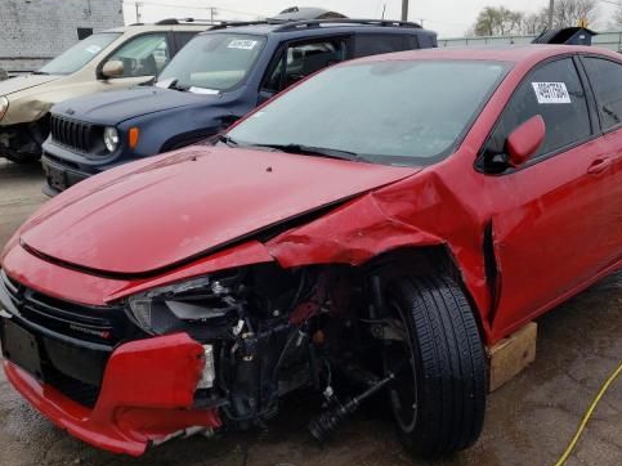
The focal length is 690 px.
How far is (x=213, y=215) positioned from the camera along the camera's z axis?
8.44 feet

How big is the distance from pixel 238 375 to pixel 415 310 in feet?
2.25

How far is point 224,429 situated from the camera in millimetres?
2545

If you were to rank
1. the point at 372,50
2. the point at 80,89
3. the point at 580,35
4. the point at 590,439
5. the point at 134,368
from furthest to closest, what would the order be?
the point at 80,89, the point at 372,50, the point at 580,35, the point at 590,439, the point at 134,368

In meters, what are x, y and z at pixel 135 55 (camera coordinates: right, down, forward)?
(-2.21, -2.24, 8.83)

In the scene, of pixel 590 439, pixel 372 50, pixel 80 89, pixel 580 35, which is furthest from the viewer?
pixel 80 89

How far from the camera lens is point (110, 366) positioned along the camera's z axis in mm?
2326

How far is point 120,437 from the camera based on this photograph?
7.92 ft

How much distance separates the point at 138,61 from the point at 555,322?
6.57 meters

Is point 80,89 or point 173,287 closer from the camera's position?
point 173,287

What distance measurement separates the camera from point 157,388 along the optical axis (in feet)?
7.53

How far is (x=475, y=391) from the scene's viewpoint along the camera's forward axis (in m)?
2.54

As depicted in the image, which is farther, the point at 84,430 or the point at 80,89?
the point at 80,89

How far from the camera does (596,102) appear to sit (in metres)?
3.79

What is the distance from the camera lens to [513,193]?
3013 millimetres

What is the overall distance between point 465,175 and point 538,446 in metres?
1.19

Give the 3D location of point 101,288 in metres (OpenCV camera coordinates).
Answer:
(-0.71, 0.19, 2.37)

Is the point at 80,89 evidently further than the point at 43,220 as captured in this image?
Yes

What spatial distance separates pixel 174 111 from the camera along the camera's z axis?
18.9 ft

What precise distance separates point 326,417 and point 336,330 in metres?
0.35

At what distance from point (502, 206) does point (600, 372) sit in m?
1.20

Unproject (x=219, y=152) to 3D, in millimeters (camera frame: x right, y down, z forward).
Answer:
(-460, -406, 3499)

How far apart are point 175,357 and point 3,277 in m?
1.06
